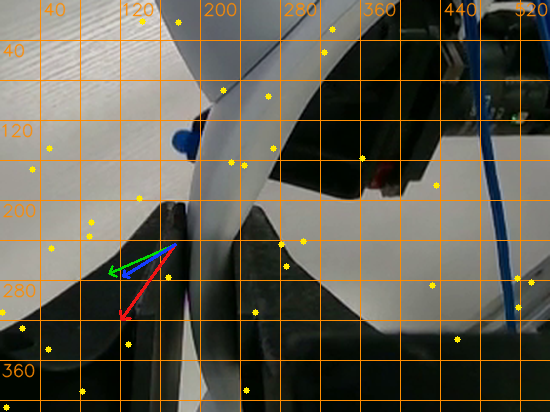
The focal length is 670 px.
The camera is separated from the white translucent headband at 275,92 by 4.3 in.
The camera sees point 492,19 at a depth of 11.4 in.
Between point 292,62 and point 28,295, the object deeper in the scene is point 28,295.
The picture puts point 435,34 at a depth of 10.1 in.
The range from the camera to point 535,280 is 22.9 in.
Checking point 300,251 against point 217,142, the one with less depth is point 217,142.
